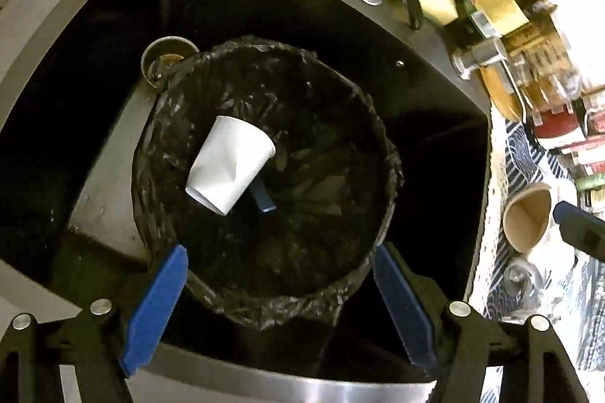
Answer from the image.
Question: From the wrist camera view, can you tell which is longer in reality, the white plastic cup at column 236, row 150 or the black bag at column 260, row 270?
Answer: black bag

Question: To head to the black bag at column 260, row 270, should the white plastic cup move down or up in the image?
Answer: down

